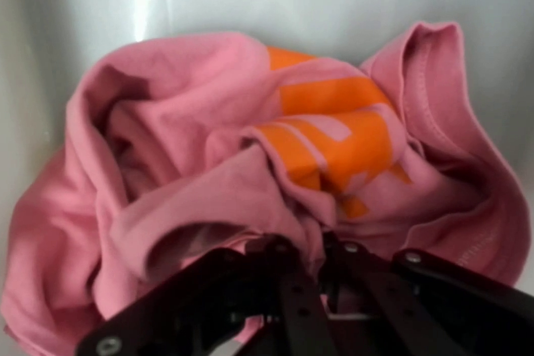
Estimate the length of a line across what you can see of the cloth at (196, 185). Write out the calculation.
Physical span ≈ 19.4 cm
Edges: (12, 217), (485, 135)
Span in the image = √((485 - 12)² + (217 - 135)²) = 480 px
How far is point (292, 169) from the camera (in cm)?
12.6
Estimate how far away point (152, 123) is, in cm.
14.8
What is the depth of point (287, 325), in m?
0.083
